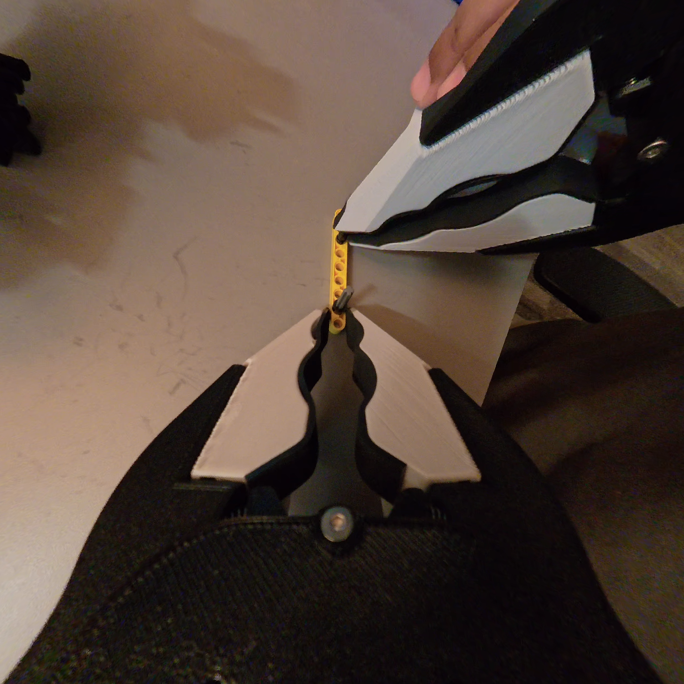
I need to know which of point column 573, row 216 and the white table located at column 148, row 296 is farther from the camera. The white table located at column 148, row 296 is further.
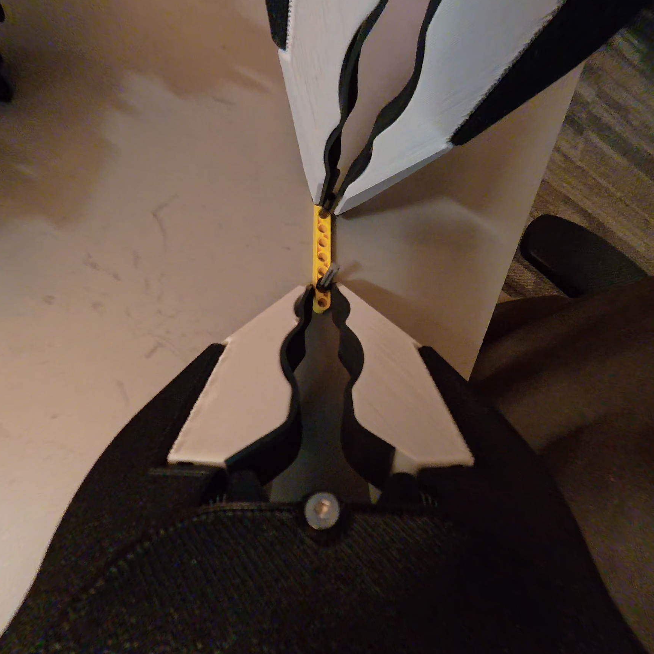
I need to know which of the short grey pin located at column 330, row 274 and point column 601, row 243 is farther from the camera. Point column 601, row 243 is further.
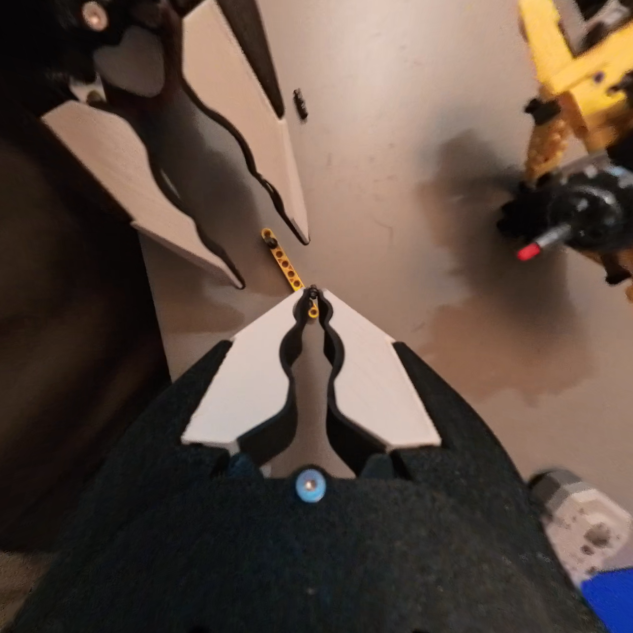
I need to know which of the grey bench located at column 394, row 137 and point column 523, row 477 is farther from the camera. Point column 523, row 477 is further.
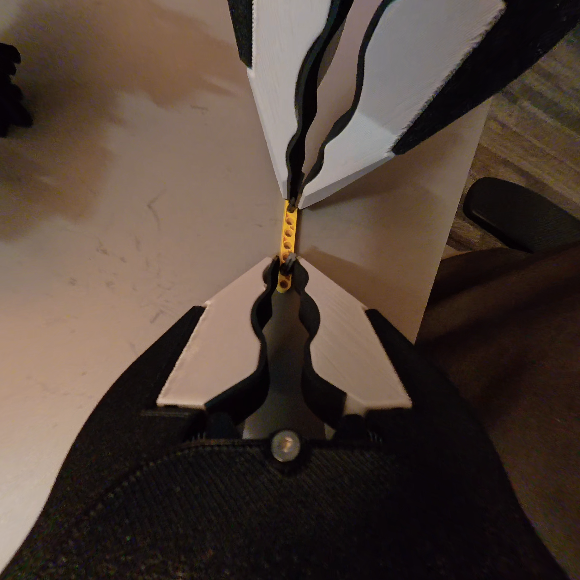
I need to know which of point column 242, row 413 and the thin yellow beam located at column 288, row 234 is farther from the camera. The thin yellow beam located at column 288, row 234 is further.
